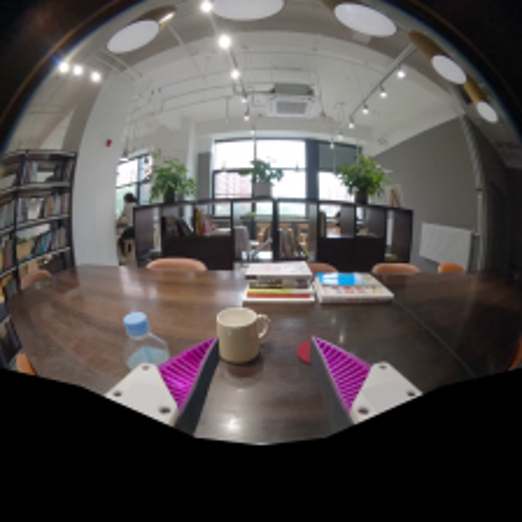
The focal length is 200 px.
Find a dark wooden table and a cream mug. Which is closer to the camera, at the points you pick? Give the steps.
Dark wooden table: at (94, 304), depth ≈ 55.2 cm
Cream mug: at (238, 334), depth ≈ 35.5 cm
Depths: 35.5 < 55.2
Closer: cream mug
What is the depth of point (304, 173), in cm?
586.7
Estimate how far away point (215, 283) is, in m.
0.857
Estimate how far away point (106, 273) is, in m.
0.942
